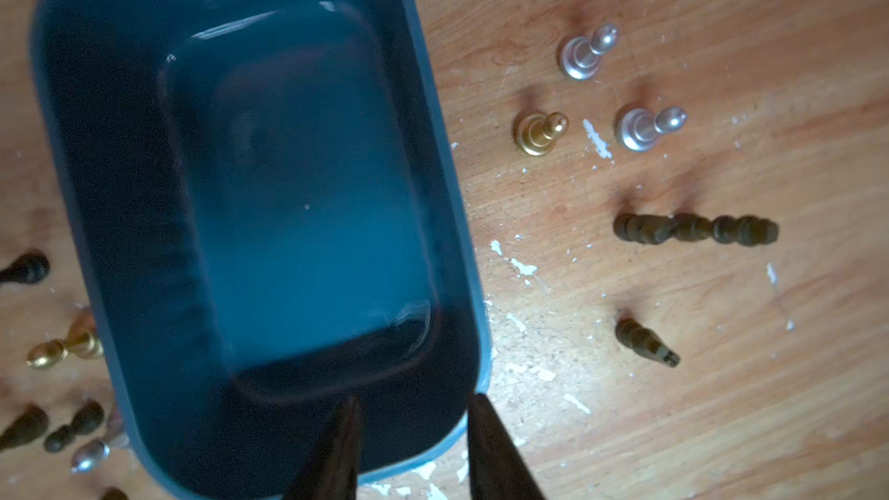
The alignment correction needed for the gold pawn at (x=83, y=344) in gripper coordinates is 20.0 centimetres to the left and 7.8 centimetres down.
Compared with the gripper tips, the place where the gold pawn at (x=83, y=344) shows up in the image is higher.
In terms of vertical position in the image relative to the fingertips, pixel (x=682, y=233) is further up.
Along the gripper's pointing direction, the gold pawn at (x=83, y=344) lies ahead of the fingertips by 9.6 centimetres.
